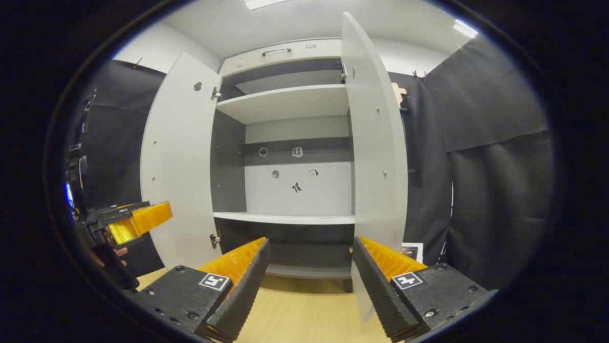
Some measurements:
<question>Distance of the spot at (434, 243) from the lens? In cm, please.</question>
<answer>~79.9 centimetres</answer>
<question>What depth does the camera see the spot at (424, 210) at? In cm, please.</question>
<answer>~82.8 centimetres</answer>
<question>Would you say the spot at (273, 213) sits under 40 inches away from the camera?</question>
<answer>yes</answer>
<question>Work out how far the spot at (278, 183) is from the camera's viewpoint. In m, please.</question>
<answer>~0.727 metres</answer>
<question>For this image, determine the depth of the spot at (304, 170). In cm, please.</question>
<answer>~70.4 centimetres</answer>
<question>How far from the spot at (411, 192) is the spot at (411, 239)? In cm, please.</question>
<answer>~37.2 centimetres</answer>
